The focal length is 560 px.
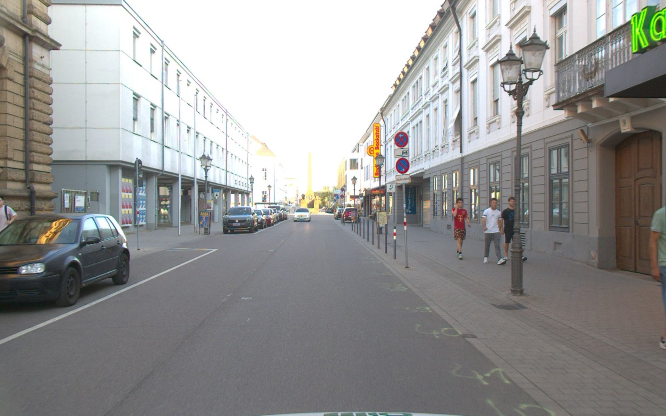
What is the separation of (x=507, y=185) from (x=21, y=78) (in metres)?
18.0

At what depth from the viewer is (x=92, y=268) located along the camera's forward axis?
385 inches

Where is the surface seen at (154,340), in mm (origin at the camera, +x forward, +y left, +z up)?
(6559, 2152, -1517)

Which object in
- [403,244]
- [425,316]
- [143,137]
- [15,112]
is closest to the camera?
[425,316]

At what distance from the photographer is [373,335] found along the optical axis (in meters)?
6.87

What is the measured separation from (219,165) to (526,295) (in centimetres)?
5000

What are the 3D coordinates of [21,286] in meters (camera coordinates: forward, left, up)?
(8.26, 4.68, -1.15)

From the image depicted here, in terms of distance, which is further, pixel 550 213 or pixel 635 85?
pixel 550 213

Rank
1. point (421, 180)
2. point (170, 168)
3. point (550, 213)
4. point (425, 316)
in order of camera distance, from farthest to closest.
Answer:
1. point (421, 180)
2. point (170, 168)
3. point (550, 213)
4. point (425, 316)

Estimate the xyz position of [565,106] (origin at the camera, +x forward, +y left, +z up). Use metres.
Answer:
(14.40, -5.84, 2.41)

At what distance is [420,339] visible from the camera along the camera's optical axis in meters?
6.69

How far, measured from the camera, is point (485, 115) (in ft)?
79.0

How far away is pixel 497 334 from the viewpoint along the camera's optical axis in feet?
23.0

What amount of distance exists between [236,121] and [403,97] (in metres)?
28.7

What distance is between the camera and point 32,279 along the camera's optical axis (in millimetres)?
8370

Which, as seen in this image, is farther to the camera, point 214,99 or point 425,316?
point 214,99

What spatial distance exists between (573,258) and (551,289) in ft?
19.1

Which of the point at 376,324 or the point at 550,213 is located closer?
the point at 376,324

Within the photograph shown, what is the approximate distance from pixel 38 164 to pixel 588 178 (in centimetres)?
1841

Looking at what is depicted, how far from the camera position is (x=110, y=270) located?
10.6 meters

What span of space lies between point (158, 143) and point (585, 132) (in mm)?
27238

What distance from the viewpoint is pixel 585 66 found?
13373mm

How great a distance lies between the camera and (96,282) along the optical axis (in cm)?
996
